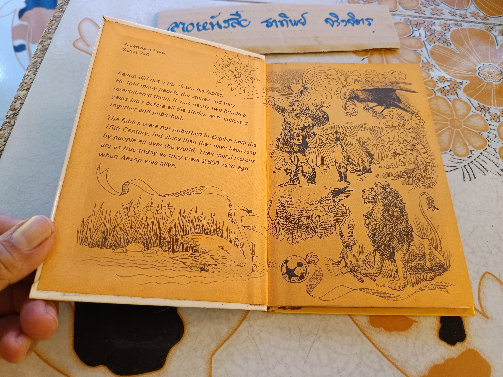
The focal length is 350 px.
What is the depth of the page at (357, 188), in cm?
22.9
